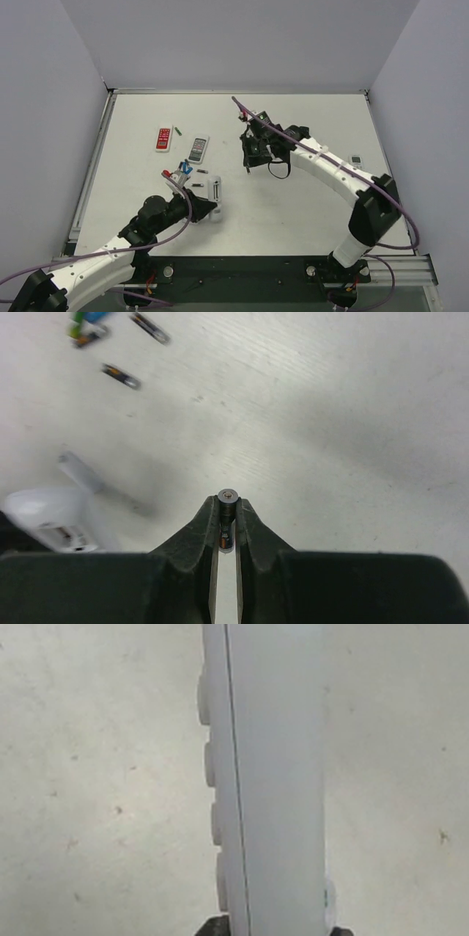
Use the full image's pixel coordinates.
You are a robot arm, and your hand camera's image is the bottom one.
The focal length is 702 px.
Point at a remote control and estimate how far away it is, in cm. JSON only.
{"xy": [260, 780], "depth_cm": 10.8}
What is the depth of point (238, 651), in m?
0.098
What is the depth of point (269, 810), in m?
0.111
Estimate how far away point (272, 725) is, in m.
0.104
